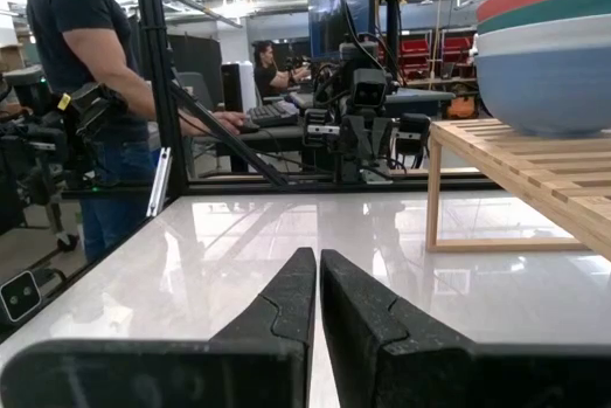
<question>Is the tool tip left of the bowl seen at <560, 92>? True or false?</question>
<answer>True</answer>
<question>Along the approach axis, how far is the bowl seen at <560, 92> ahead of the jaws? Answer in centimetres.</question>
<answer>Still 22.3 centimetres.</answer>
